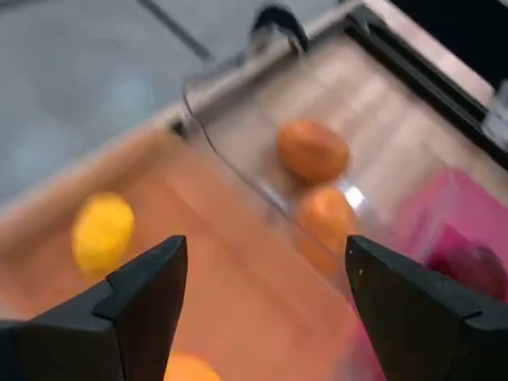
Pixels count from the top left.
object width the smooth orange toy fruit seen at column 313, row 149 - 3.2 inches
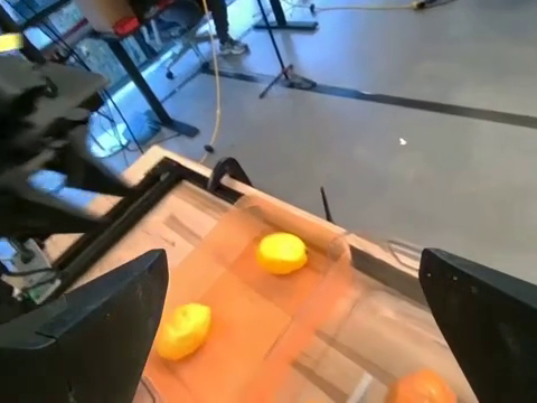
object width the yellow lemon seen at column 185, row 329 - 2.0 inches
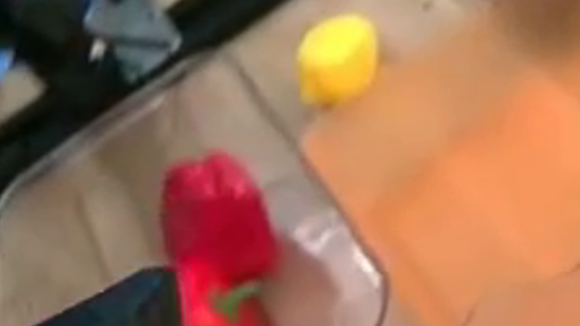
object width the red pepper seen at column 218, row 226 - 2.4 inches
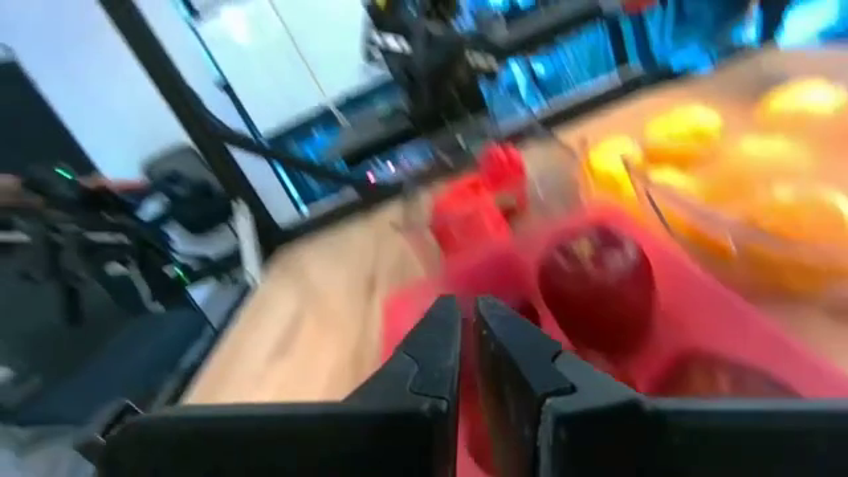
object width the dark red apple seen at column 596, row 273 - 2.4 inches
